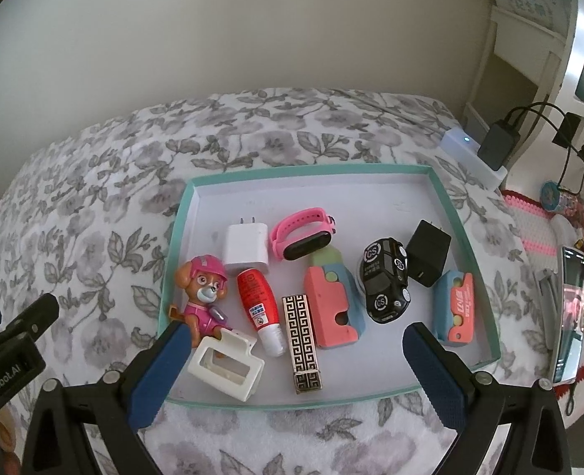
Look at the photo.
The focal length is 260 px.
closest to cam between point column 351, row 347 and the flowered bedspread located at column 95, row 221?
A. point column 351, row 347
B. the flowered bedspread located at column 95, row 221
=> A.
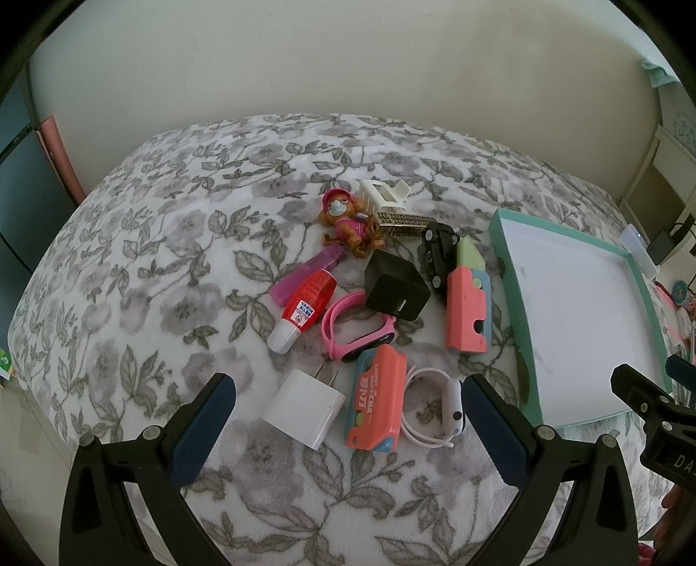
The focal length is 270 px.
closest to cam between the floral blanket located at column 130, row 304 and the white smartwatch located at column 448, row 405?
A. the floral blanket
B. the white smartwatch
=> B.
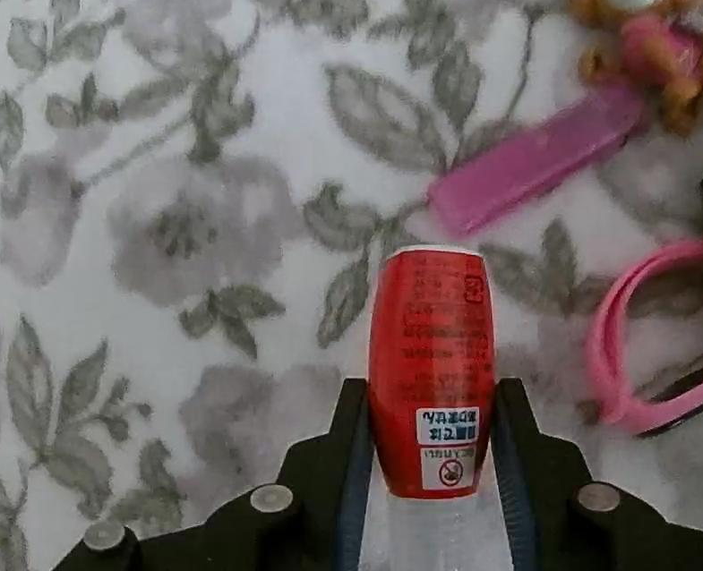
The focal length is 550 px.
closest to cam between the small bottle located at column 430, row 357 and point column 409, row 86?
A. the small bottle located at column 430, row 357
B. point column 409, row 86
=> A.
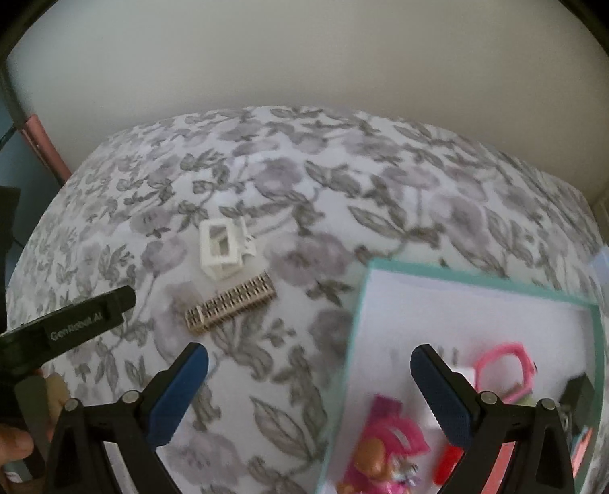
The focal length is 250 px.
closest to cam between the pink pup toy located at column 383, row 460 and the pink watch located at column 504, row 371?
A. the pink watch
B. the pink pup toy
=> B.
